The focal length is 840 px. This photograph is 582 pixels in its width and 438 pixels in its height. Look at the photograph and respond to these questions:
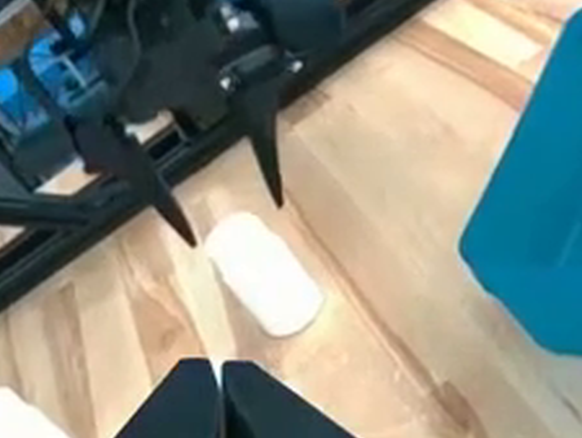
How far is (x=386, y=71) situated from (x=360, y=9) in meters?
0.10

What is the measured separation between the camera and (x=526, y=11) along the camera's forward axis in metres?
0.63

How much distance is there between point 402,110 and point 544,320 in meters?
0.27

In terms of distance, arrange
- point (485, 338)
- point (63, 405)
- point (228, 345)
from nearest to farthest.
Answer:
point (485, 338)
point (228, 345)
point (63, 405)

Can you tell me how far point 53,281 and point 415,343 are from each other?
0.38m

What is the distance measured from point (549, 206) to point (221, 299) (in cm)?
22.2

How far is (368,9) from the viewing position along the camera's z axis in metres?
0.73

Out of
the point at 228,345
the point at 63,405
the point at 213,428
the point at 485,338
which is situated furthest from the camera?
the point at 63,405

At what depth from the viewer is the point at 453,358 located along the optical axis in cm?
43.0

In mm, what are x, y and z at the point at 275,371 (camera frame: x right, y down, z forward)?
(-10, 88, 485)

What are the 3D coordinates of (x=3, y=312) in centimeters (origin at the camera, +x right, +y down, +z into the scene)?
(-25.5, 8.2, 71.7)

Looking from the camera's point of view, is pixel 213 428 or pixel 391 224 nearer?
pixel 213 428

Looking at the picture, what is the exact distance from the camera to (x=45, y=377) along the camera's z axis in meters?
0.60

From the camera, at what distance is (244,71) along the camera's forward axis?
1.428 feet

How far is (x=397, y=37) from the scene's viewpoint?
2.315ft

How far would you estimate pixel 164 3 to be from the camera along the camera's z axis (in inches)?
14.65

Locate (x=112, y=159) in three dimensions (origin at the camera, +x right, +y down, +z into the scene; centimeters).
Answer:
(-9.4, -3.1, 43.5)

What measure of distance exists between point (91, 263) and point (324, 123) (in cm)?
22.4

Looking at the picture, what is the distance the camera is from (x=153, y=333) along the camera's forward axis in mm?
575

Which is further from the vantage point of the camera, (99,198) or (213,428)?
(99,198)

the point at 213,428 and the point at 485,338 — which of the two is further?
the point at 485,338

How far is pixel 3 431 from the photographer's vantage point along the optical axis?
47.2 centimetres

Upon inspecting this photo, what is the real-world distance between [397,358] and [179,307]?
0.19m
